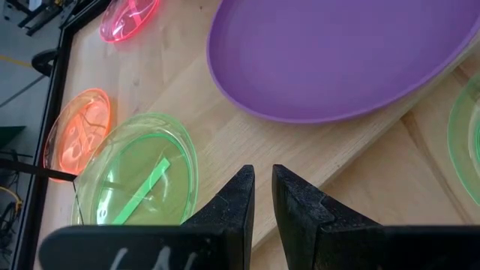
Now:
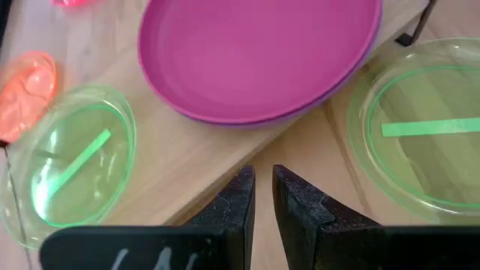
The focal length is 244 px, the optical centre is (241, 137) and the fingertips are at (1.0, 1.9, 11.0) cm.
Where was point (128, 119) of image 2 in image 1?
[186, 145]
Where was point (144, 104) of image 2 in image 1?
[201, 128]
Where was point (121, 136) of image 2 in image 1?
[180, 163]
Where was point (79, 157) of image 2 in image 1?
[141, 188]
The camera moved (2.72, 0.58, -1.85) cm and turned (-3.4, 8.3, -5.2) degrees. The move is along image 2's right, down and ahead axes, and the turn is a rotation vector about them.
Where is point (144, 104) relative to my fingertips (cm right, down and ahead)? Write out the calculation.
In image 1: (201, 128)
Lens distortion: small
Corrected for the turn = (201, 128) rotated by (3.4, -8.3, 5.2) degrees = (165, 107)
Shift in x = 165 - 144 = 21 px
Pixels from centre = 165 - 241 = -76 px
Depth = (focal length · move right - pixels from centre · move ahead) / shift = (244 · 2.72 - (-76) · (-1.85)) / 21 = (663.68 - 140.6) / 21 = 523.08 / 21 = 24.9 cm
Right of the camera = (x - centre x) · depth / focal length = (144 - 241) · 24.9 / 244 = -9.9 cm
Down from the camera = (y - centre y) · depth / focal length = (104 - 137) · 24.9 / 244 = -3.4 cm
From the fingertips = (right, down, depth) - fingertips = (-9.9, -3.4, 24.9) - (1.0, 1.9, 11.0) = (-10.9, -5.3, 13.9) cm
Between the fingers? no
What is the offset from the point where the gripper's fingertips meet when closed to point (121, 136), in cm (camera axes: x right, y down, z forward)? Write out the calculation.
In image 1: (180, 163)
Lens distortion: small
Corrected for the turn = (180, 163) rotated by (3.4, -8.3, 5.2) degrees = (140, 142)
Shift in x = 140 - 121 = 19 px
Pixels from centre = 140 - 241 = -101 px
Depth = (focal length · move right - pixels from centre · move ahead) / shift = (244 · 2.72 - (-101) · (-1.85)) / 19 = (663.68 - 186.85) / 19 = 476.83 / 19 = 25.1 cm
Right of the camera ≈ -12.5 cm
Down from the camera ≈ -0.1 cm
From the fingertips = (right, down, depth) - fingertips = (-12.5, -0.1, 25.1) - (1.0, 1.9, 11.0) = (-13.5, -2.0, 14.1) cm
Between the fingers? no
